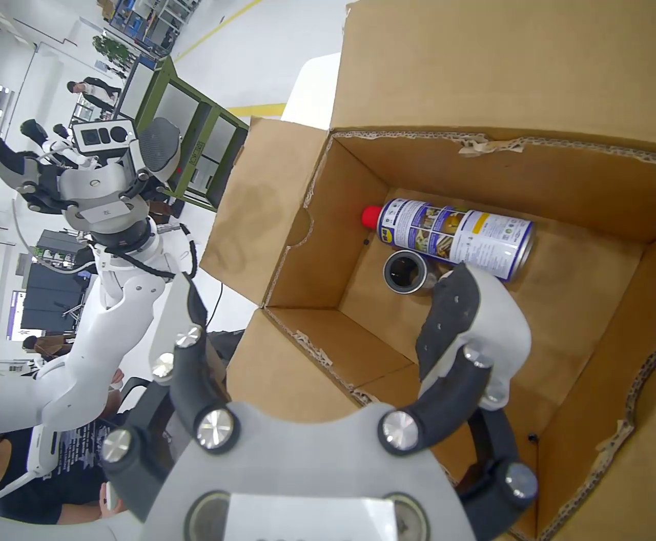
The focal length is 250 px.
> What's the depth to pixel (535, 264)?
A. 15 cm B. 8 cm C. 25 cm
C
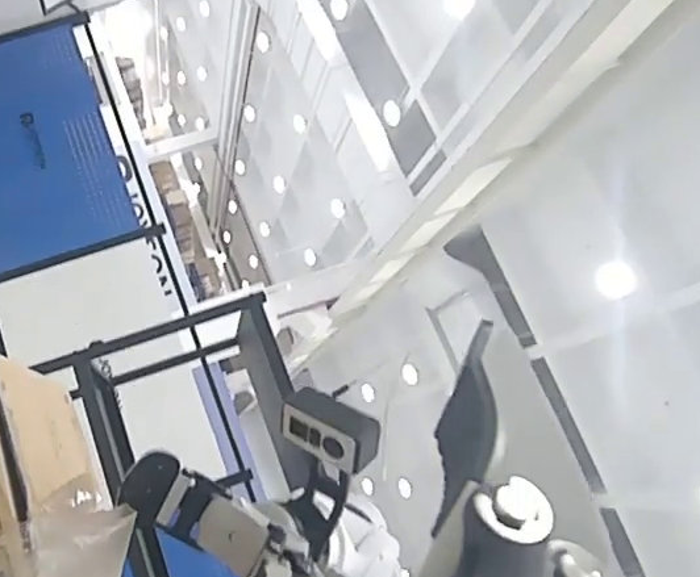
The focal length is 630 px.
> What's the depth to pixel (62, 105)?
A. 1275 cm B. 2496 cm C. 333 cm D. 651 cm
C
